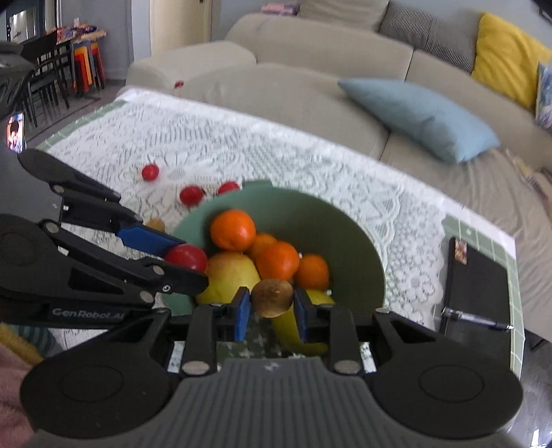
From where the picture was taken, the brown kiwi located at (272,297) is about 14.2 cm away.
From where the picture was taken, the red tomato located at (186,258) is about 16.7 cm away.
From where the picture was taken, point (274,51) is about 108.9 cm away.
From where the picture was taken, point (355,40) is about 91.8 cm away.
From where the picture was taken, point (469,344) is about 23.6 cm away.
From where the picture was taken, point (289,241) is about 30.7 cm away.
